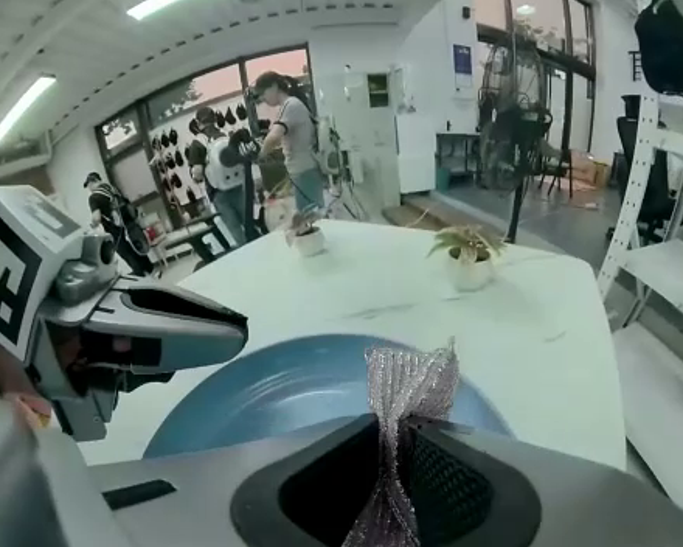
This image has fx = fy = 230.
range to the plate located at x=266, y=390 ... 0.189 m
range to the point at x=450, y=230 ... 0.246 m
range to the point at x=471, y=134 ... 2.753 m
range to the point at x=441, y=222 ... 2.103 m
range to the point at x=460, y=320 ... 0.222 m
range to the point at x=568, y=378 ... 0.127 m
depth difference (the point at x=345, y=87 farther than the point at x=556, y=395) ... 2.283 m
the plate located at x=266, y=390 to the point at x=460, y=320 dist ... 0.203 m
